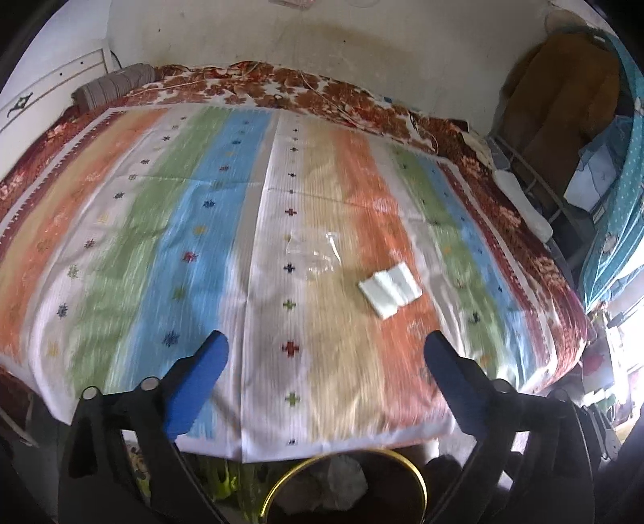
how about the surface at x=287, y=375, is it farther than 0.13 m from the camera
yes

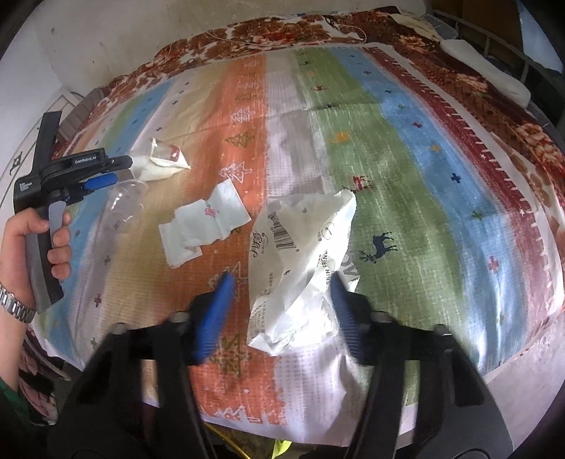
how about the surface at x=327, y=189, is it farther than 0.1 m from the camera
yes

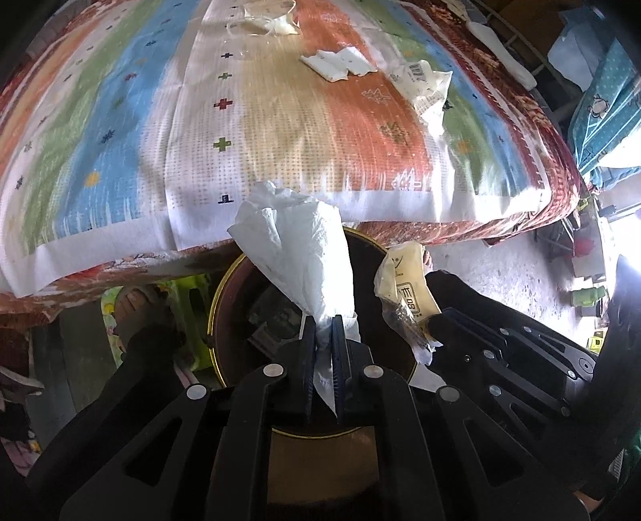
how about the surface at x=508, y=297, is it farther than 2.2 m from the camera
no

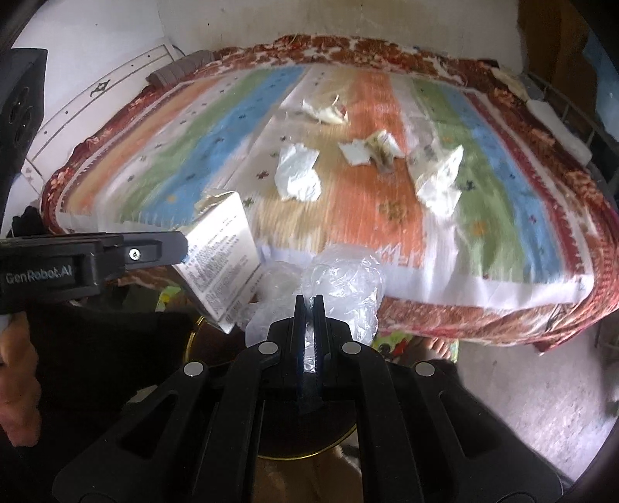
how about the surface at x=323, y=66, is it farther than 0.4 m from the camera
yes

